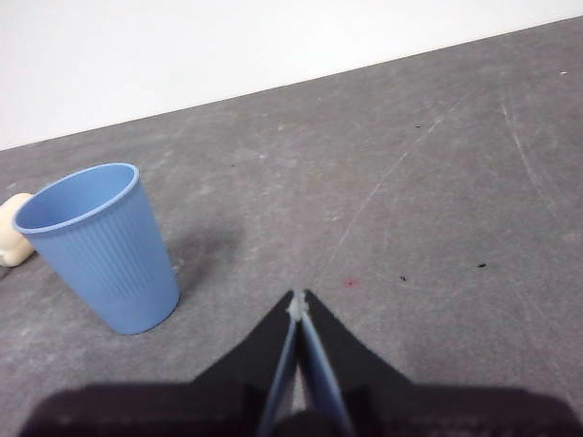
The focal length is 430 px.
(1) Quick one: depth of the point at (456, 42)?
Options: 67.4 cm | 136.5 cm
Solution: 67.4 cm
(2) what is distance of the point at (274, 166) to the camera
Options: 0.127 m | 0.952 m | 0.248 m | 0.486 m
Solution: 0.486 m
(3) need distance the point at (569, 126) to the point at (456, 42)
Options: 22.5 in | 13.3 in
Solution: 13.3 in
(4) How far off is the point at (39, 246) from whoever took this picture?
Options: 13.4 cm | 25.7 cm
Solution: 25.7 cm
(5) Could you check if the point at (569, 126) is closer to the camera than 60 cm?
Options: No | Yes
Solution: Yes
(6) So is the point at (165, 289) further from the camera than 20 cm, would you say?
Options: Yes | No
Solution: Yes
